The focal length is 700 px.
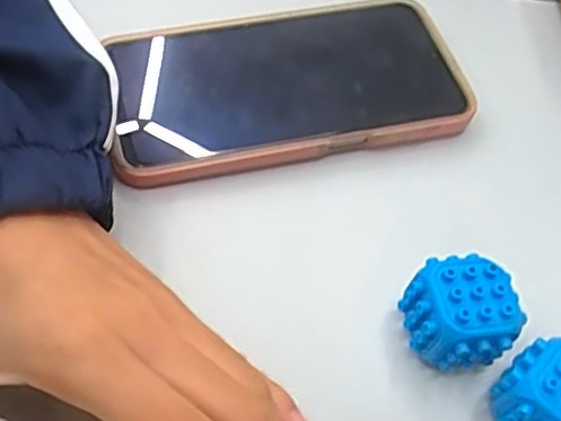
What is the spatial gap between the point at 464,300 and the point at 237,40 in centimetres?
16.4

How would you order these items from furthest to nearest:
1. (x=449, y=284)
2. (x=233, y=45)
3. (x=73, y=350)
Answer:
(x=233, y=45), (x=449, y=284), (x=73, y=350)

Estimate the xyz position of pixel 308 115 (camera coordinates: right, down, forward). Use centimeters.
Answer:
(1.2, -4.4, 32.9)

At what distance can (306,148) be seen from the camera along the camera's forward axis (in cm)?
31.0

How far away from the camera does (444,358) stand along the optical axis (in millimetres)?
261

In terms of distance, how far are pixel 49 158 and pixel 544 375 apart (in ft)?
0.613

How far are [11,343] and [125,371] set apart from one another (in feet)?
0.119

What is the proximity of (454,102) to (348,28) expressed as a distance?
6.3 centimetres

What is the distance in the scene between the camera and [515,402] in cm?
24.5

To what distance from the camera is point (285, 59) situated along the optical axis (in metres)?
0.335

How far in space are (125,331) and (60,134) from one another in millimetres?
92

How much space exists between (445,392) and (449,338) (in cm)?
3.2

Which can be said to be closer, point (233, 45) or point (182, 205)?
point (182, 205)

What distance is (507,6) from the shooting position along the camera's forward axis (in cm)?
39.7

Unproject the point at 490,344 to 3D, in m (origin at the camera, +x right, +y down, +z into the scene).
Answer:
(0.073, 0.047, 0.252)

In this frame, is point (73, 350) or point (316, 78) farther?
point (316, 78)

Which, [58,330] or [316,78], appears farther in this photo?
[316,78]

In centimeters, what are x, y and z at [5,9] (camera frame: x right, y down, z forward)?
(-11.1, -8.1, 27.2)

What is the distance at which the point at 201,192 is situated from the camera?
300 millimetres

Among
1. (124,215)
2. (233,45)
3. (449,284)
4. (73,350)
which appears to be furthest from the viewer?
(233,45)

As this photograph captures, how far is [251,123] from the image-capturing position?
329mm

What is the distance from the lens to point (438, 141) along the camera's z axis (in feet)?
1.087

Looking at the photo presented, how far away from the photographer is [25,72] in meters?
0.258
